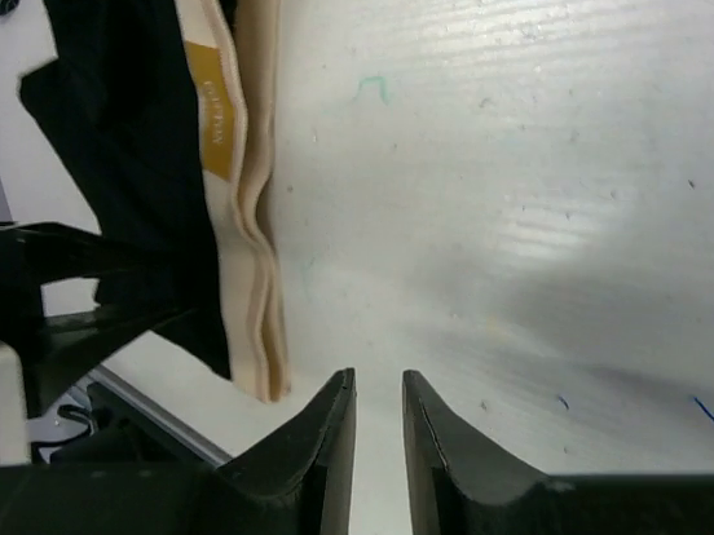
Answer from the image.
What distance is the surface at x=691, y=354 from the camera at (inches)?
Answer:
About 5.0 inches
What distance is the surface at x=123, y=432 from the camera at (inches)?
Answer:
About 16.8 inches
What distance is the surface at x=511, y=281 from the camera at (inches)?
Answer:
About 6.3 inches
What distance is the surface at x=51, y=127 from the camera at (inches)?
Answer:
About 15.3 inches
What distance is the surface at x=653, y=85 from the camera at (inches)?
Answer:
About 4.7 inches
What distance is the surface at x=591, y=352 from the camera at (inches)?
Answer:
About 5.8 inches
